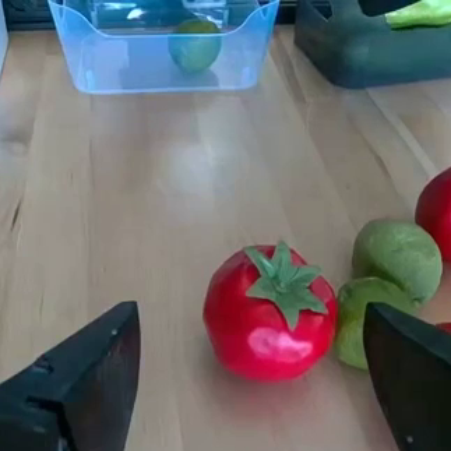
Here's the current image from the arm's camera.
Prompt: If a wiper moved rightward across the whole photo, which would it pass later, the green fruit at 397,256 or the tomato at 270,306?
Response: the green fruit

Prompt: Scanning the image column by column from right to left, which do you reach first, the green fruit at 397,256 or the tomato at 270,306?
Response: the green fruit

